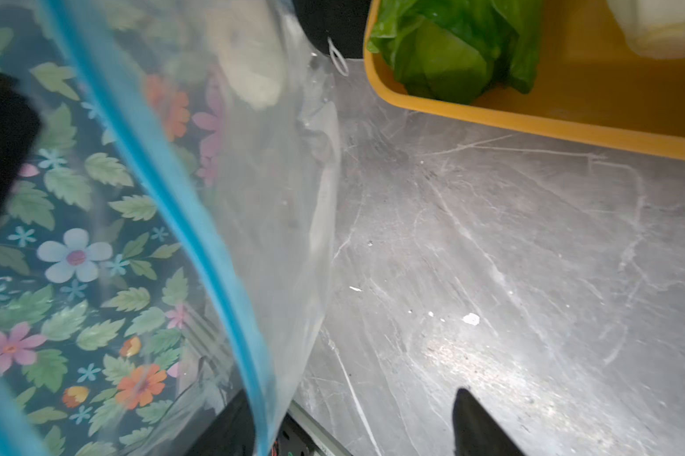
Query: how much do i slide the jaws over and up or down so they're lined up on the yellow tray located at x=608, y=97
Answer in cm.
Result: 16.5 cm right / 7.8 cm up
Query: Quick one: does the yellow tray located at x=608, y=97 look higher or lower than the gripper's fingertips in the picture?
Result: Higher
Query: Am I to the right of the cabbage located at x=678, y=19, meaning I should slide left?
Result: No
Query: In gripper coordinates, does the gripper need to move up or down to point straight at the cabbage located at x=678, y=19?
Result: Up
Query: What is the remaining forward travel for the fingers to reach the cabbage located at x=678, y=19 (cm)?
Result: Around 9.1 cm
